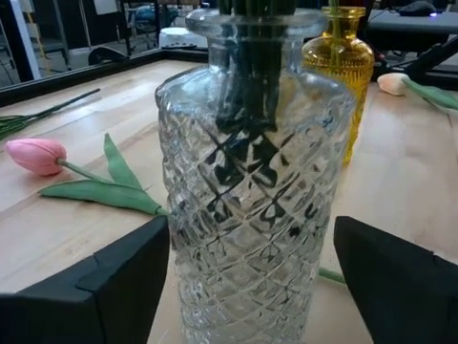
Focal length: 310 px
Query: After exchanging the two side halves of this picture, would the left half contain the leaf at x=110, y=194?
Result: No.
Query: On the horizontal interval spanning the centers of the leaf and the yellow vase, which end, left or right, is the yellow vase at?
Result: Right.
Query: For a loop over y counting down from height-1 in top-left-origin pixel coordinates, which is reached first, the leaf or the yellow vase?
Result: The leaf.
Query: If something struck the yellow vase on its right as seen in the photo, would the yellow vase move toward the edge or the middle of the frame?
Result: The middle.
